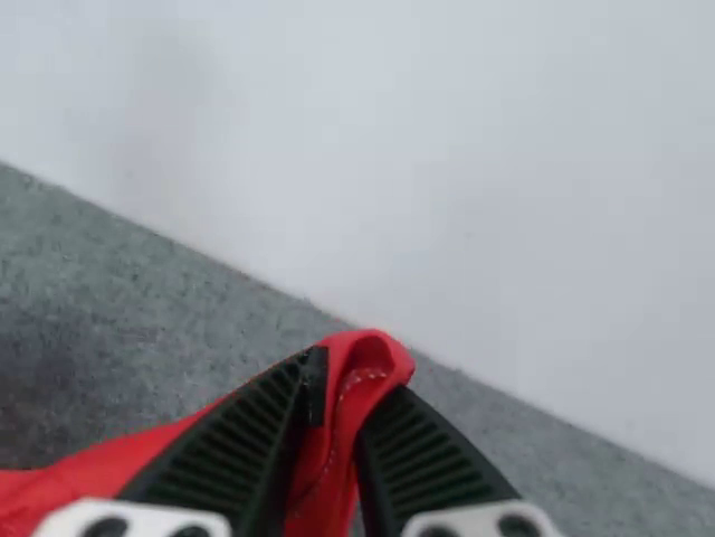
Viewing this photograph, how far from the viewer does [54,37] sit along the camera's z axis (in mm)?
327

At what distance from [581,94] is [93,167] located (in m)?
0.35

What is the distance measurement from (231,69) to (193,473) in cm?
29.3

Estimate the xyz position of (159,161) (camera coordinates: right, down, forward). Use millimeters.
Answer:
(-155, -80, 375)

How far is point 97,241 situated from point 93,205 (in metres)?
0.04

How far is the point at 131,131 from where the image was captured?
363 millimetres

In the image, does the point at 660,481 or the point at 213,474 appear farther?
the point at 660,481

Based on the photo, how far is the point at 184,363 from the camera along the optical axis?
347 millimetres

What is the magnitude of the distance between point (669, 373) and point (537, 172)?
225 mm

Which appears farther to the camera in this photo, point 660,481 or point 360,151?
point 660,481

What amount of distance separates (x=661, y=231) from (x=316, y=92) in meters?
0.25

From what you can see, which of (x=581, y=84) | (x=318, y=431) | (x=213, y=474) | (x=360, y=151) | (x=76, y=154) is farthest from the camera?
(x=76, y=154)

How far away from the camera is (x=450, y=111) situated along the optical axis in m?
0.31

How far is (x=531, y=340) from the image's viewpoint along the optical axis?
0.43 meters

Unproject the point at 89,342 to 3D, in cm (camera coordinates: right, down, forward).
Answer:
(-18.1, 4.8, 33.0)

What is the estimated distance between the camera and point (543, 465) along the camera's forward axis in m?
0.42

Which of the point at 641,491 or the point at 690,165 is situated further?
the point at 641,491

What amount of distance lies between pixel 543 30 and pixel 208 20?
0.642 feet

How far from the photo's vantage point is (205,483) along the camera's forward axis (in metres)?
0.08

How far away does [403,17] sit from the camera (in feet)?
0.94

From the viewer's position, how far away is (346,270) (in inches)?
16.20

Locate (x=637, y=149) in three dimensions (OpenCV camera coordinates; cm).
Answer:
(16.4, -7.3, 30.8)

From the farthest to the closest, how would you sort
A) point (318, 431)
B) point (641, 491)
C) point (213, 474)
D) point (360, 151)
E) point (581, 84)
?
point (641, 491), point (360, 151), point (581, 84), point (318, 431), point (213, 474)
